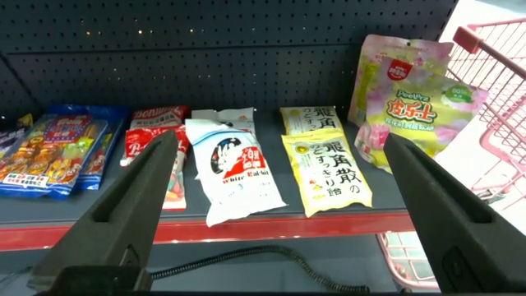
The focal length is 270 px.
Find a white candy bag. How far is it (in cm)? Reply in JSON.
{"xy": [234, 164], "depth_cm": 47.2}
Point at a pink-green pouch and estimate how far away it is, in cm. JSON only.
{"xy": [408, 90], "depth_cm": 45.5}
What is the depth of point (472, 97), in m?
0.415
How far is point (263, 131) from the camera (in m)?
0.592
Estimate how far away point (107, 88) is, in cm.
58.3
